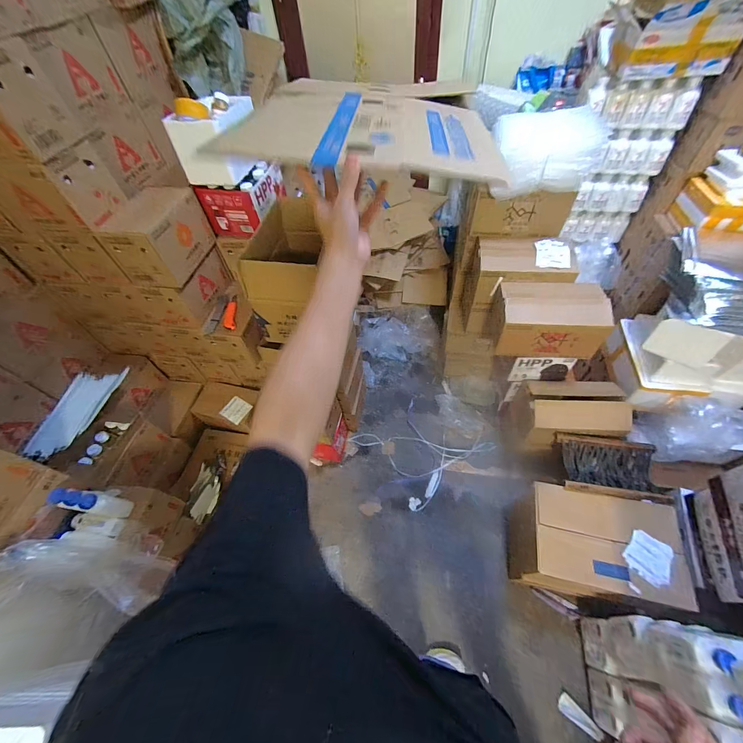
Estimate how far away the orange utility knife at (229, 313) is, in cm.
119.8
